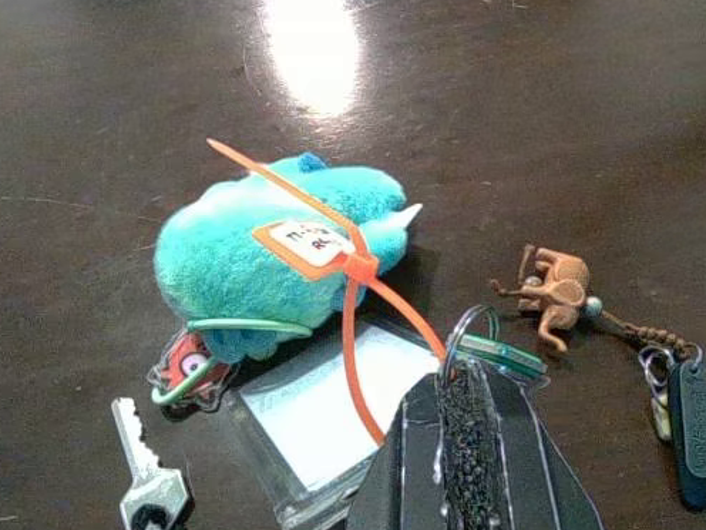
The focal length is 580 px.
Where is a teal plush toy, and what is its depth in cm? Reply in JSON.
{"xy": [212, 271], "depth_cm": 18.2}
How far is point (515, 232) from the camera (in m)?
0.231
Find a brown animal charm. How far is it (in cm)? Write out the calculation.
Pixel: (554, 289)
Endpoints: (531, 313), (582, 260)
Span in the image = √((582 - 531)² + (313 - 260)²) = 74 px
Actual span ≈ 2.6 cm
Depth = focal length · actual span / span in the image = 580 · 2.6 / 74 = 20.4 cm
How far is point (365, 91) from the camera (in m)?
0.286
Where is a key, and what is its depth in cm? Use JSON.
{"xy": [158, 487], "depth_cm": 18.8}
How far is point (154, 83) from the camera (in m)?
0.307
